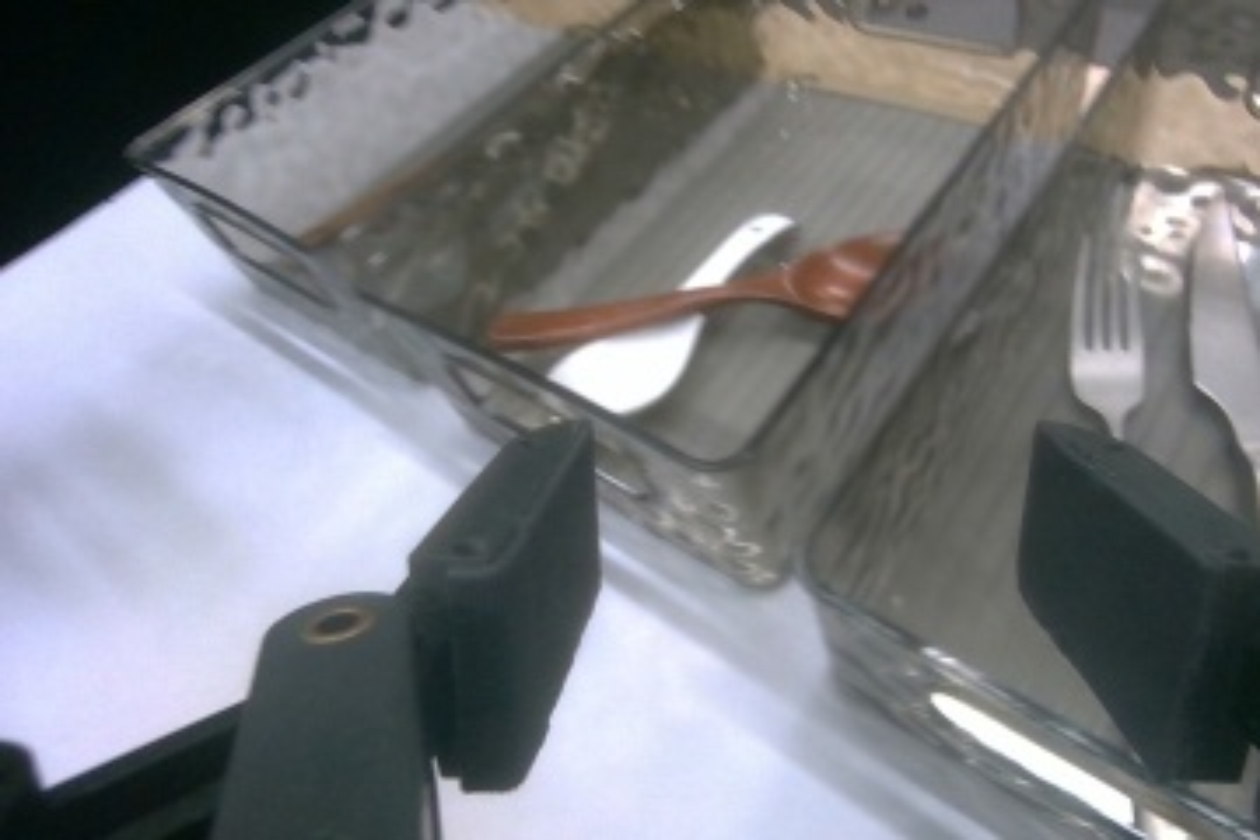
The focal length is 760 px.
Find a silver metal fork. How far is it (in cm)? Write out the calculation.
Location: (1104, 292)
Opposite edges: (1072, 339), (1142, 339)
Size in the image = 1142 − 1072 = 70 px
Real size ≈ 2.4 cm
Distance from the camera = focal length × real size / size in the image = 760 × 2.4 / 70 = 26.1 cm
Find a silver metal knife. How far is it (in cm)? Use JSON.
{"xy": [1223, 334], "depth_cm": 26.4}
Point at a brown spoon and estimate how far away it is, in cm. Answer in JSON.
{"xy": [817, 285], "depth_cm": 28.6}
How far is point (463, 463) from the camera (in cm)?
29.1
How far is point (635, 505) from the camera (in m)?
0.24
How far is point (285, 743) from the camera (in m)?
0.05
